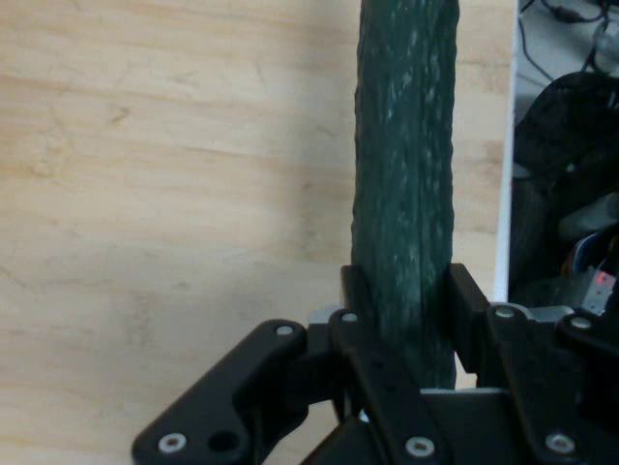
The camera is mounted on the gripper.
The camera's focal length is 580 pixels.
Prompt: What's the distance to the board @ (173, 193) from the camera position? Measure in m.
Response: Around 0.285 m.

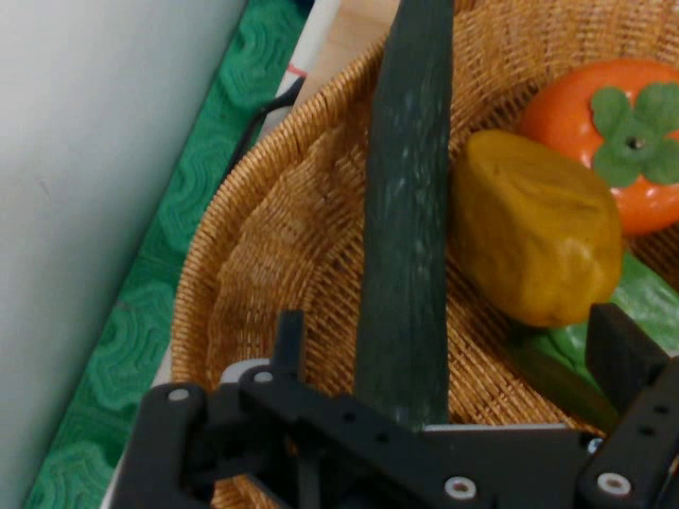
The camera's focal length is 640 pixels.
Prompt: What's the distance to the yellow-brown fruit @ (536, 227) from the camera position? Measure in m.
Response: Around 0.239 m.

